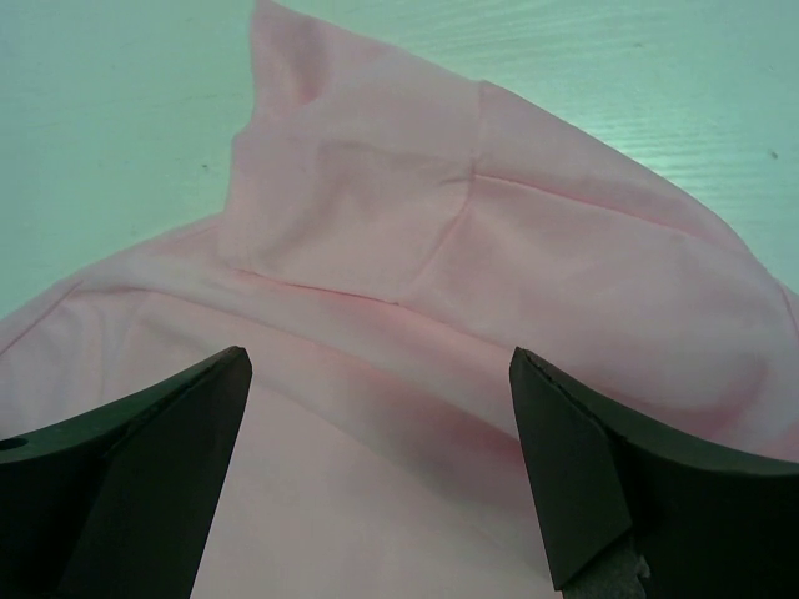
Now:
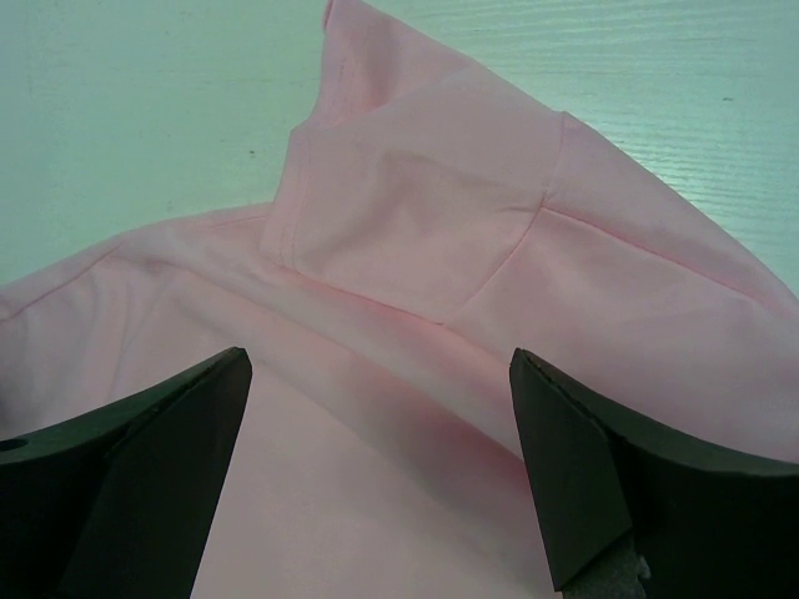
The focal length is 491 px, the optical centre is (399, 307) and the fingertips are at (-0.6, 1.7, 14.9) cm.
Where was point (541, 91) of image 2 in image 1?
[463, 65]
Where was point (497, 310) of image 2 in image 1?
[449, 281]
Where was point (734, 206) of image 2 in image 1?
[660, 146]
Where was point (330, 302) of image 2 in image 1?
[292, 299]
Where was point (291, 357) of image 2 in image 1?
[265, 360]
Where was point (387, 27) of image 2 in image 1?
[310, 27]
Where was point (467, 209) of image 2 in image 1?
[405, 187]
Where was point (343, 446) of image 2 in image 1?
[331, 443]
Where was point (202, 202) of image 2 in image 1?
[162, 222]
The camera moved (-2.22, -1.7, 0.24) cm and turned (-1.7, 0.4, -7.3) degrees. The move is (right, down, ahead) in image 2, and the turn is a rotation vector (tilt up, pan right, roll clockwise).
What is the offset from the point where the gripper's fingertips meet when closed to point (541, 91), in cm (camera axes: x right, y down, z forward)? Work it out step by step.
Same point in image 1: (463, 65)
Lens distortion: small
With the camera's turn undone = (463, 65) rotated by (1.7, -0.4, 7.3) degrees = (492, 57)
Parallax in x = 492 - 541 = -49 px
Pixels from centre = 492 - 399 = 93 px
Depth = (focal length * move right - pixels from centre * move ahead) / parallax = (491 * (-2.22) - 93 * 0.24) / (-49) = (-1090.02 - 22.32) / (-49) = -1112.34 / (-49) = 22.7 cm
Right of the camera = (x - centre x) * depth / focal length = (541 - 399) * 22.7 / 491 = 6.6 cm
Down from the camera = (y - centre y) * depth / focal length = (91 - 307) * 22.7 / 491 = -10.0 cm
Offset = (right, down, depth) - fingertips = (6.6, -10.0, 22.7) - (-0.6, 1.7, 14.9) = (7.2, -11.7, 7.8) cm
Would closing now pinch that exact spot? no
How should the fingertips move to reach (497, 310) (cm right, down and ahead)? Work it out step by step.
Same point in image 1: (449, 281)
Lens distortion: small
With the camera's turn undone = (449, 281) rotated by (1.7, -0.4, 7.3) degrees = (449, 273)
Parallax in x = 449 - 497 = -48 px
Pixels from centre = 449 - 399 = 50 px
Depth = (focal length * move right - pixels from centre * move ahead) / parallax = (491 * (-2.22) - 50 * 0.24) / (-48) = (-1090.02 - 12) / (-48) = -1102.02 / (-48) = 23.0 cm
Right of the camera = (x - centre x) * depth / focal length = (497 - 399) * 23.0 / 491 = 4.6 cm
Down from the camera = (y - centre y) * depth / focal length = (310 - 307) * 23.0 / 491 = 0.1 cm
Offset = (right, down, depth) - fingertips = (4.6, 0.1, 23.0) - (-0.6, 1.7, 14.9) = (5.2, -1.6, 8.1) cm
Would closing now pinch that exact spot? no
